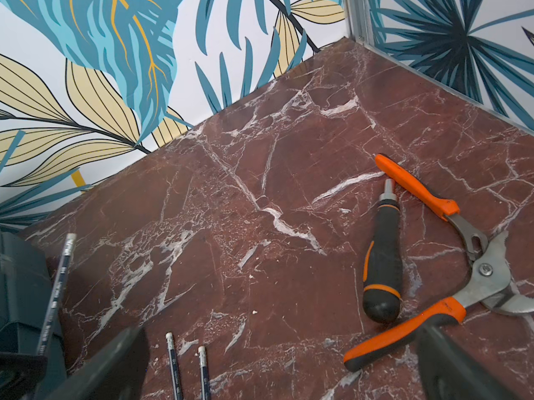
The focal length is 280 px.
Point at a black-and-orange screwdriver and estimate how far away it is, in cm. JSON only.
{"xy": [382, 264], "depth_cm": 26.4}
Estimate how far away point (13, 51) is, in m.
0.461
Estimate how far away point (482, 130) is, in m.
0.356
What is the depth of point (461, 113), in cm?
38.2
